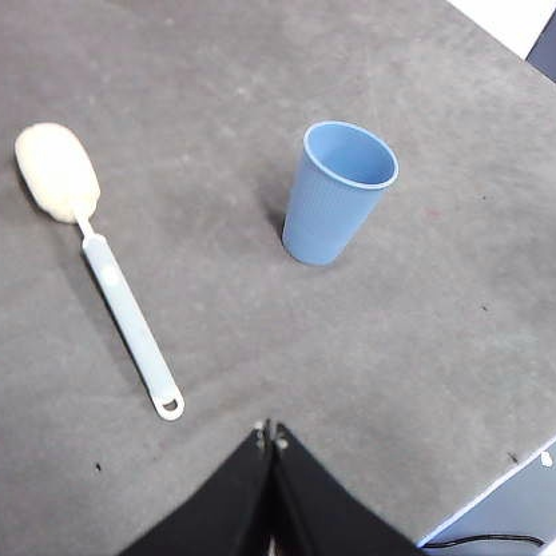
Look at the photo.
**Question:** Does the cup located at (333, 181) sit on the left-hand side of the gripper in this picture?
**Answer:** no

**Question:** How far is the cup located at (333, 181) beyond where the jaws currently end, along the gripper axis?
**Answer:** Something like 37.2 centimetres.

